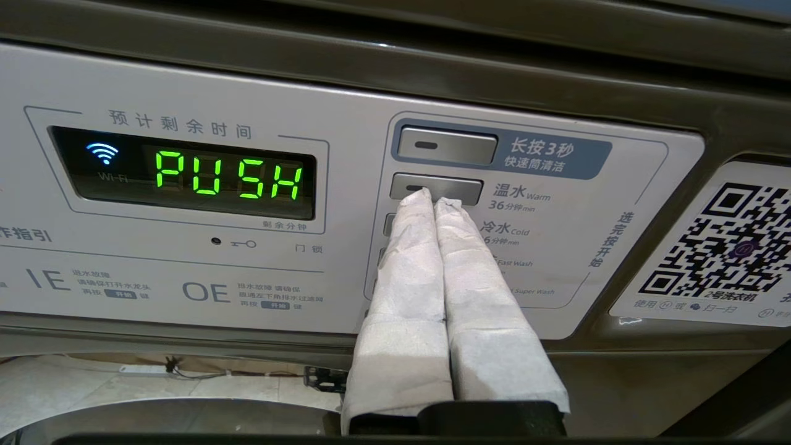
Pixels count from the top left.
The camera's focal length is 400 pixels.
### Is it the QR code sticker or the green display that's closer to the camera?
the green display

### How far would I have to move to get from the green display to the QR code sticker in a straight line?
around 7.3 inches

